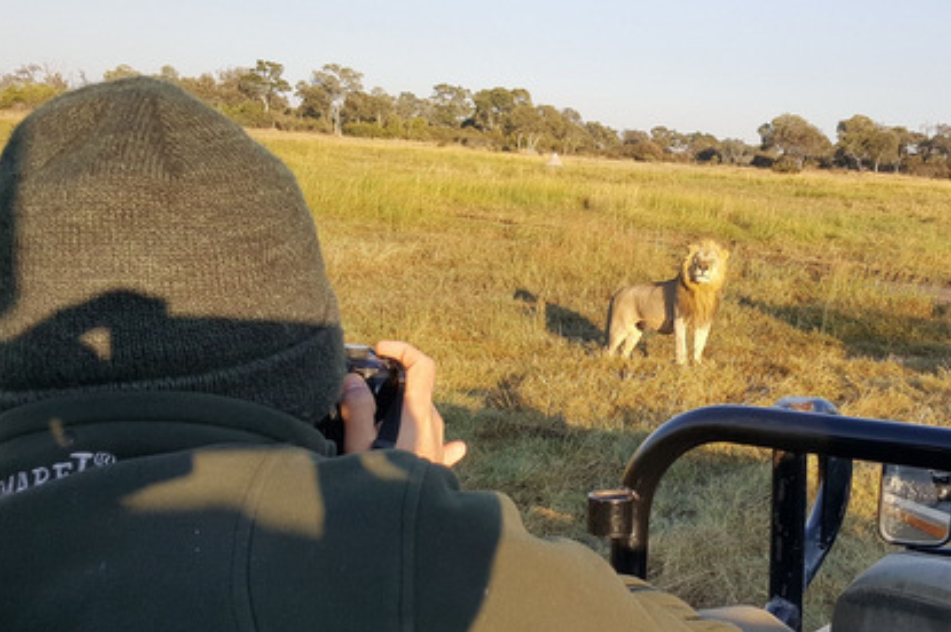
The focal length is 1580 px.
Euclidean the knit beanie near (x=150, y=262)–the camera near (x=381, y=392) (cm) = 25.8
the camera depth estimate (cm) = 113.1
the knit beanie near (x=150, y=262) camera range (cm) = 90.5
